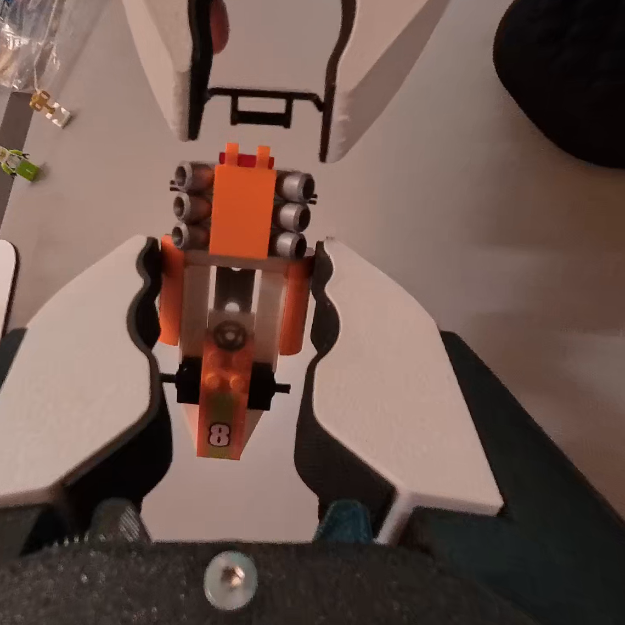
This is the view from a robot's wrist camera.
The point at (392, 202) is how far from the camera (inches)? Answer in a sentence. The distance from the camera to the point at (392, 202) is 10.1 in.
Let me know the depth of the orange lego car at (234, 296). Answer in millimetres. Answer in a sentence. In this image, the depth of the orange lego car at (234, 296) is roughly 130 mm.
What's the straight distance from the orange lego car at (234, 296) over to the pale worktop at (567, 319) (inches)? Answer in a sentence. The orange lego car at (234, 296) and the pale worktop at (567, 319) sit about 6.3 in from each other.
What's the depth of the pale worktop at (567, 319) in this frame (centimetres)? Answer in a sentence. From the lens, the pale worktop at (567, 319) is about 22.0 cm away.
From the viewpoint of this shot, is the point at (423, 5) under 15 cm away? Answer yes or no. yes
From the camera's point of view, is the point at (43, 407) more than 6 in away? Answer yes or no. no
